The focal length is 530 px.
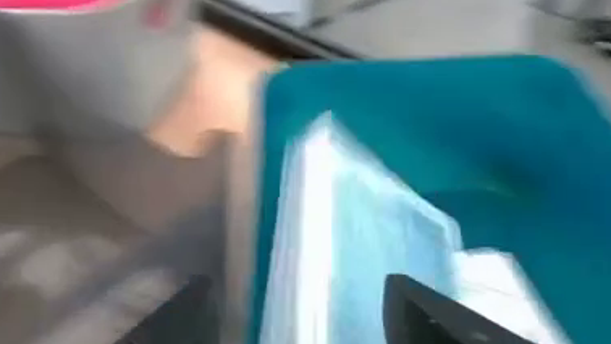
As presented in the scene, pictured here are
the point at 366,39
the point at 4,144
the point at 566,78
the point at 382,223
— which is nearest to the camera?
the point at 382,223

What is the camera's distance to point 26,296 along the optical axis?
21.4cm

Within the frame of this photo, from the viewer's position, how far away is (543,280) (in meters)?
0.215

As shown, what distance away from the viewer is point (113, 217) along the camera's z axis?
251mm

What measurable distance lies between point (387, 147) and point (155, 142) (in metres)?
0.136

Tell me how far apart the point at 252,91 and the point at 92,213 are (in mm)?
137

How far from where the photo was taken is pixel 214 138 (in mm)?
304

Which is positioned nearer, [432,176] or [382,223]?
[382,223]

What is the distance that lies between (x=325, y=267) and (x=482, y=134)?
0.431ft

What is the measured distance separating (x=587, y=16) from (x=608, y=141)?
2.518m

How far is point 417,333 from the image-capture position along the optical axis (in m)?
0.088

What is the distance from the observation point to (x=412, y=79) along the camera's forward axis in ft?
0.745

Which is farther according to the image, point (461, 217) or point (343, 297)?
point (461, 217)

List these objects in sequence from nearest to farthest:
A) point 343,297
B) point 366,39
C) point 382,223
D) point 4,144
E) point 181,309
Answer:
point 181,309, point 343,297, point 382,223, point 4,144, point 366,39

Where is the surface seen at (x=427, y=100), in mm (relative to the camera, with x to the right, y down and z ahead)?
(52, -30, 232)

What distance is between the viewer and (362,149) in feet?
0.810

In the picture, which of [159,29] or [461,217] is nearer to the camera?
[461,217]

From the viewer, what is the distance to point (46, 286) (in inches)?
8.62

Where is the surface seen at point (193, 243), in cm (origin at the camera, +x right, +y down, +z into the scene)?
(-5.2, 3.3, 23.7)

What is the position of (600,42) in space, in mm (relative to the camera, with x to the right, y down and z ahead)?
(1133, -496, 2160)

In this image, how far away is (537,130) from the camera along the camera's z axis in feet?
0.716

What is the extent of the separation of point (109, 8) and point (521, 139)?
0.197 m

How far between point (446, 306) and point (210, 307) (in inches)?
1.56
